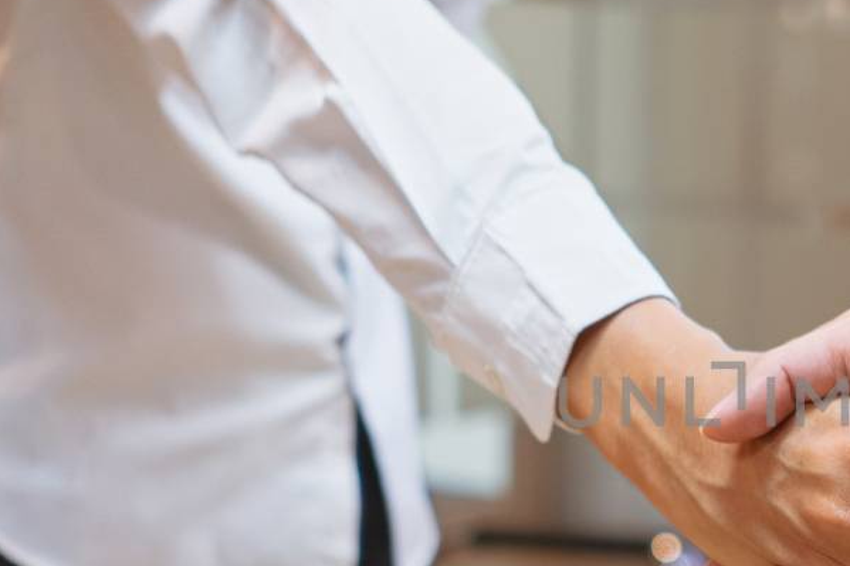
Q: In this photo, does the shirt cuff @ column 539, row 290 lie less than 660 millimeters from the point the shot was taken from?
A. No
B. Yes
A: A
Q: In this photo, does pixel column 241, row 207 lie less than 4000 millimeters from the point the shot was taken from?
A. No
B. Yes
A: B
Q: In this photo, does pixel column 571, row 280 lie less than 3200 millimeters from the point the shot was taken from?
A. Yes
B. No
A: A
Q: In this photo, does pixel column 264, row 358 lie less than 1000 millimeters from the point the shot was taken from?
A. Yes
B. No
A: B
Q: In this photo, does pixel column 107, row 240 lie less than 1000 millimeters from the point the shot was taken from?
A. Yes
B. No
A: B
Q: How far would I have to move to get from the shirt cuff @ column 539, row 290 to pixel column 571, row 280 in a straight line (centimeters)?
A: 1.6 centimeters
